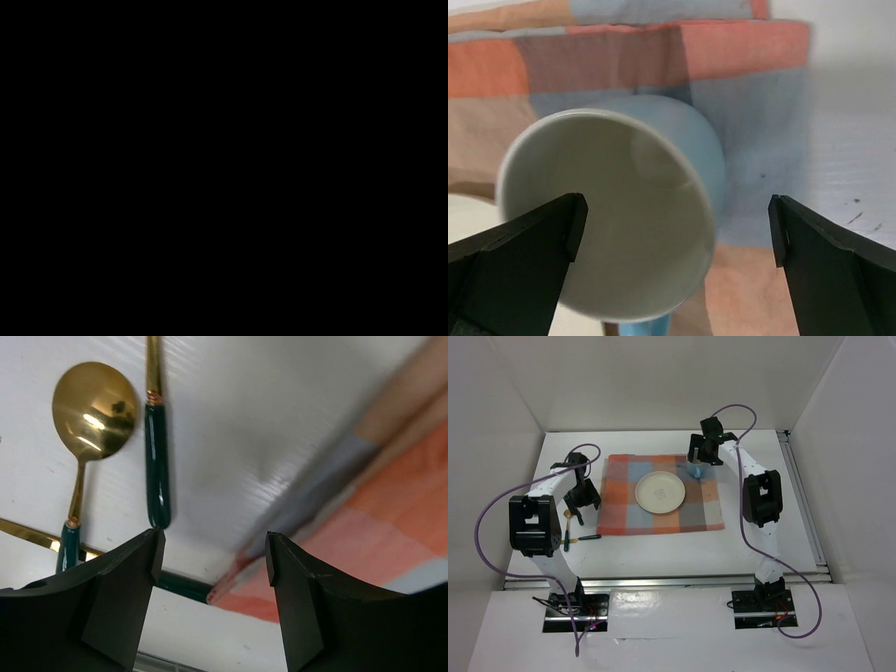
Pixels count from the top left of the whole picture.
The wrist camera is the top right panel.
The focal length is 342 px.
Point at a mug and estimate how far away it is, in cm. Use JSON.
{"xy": [620, 196], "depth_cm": 19.0}
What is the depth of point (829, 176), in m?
0.20
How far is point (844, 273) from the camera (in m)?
0.08
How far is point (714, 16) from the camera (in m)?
0.19
